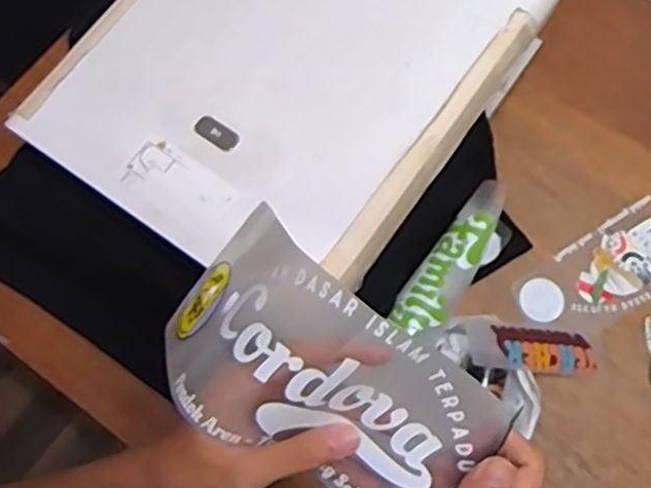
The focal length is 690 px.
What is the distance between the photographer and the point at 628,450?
2.583 feet

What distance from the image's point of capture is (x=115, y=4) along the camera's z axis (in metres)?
0.775

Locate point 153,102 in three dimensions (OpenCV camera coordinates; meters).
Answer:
(-0.181, -0.149, 0.725)

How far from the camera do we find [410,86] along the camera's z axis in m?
0.736

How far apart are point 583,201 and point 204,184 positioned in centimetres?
48.8

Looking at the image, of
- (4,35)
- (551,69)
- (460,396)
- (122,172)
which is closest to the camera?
(460,396)

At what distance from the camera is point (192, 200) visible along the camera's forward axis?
2.305 ft

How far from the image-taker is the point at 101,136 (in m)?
0.714

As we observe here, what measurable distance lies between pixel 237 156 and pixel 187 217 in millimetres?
81

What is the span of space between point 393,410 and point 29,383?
4.607 feet

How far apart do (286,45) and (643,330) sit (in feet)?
1.767

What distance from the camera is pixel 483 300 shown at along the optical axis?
32.96 inches

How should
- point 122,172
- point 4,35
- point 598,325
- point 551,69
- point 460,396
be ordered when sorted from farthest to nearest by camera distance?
point 4,35, point 551,69, point 598,325, point 122,172, point 460,396

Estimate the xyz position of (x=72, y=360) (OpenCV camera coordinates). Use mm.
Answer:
(-295, 136, 800)

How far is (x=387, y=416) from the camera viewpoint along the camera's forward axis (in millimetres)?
354

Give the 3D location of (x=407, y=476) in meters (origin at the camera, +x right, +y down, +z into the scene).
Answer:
(0.043, 0.121, 0.355)

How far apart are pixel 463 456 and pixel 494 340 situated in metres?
0.442

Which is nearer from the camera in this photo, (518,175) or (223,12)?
(223,12)

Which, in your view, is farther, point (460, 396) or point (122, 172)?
point (122, 172)

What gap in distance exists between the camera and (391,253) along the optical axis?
795 millimetres

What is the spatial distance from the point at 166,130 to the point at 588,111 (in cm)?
56.7

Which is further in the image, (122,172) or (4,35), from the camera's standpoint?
(4,35)

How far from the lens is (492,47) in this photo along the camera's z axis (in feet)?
2.451
